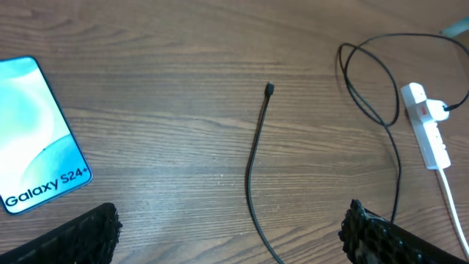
gripper advance to level with the phone: 129 millimeters
fingertip-to-phone lateral offset: left 193 millimeters
